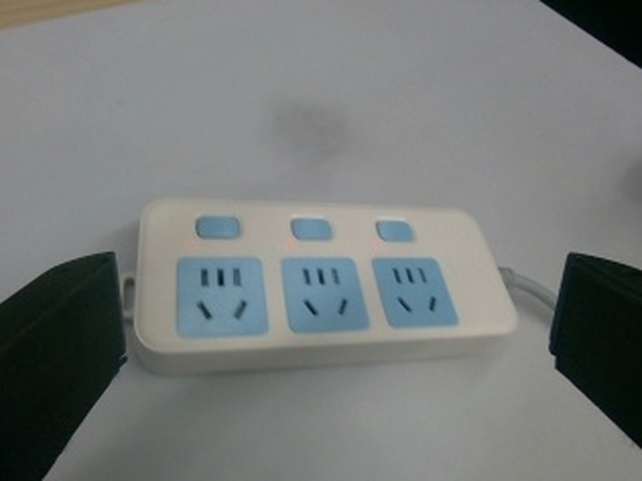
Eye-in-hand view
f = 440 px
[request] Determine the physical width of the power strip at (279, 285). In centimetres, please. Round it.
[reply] Looks like 7 centimetres.
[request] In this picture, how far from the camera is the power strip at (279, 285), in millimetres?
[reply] 182 millimetres from the camera.
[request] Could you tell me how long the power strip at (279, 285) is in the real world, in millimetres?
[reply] I'd guess 165 millimetres.
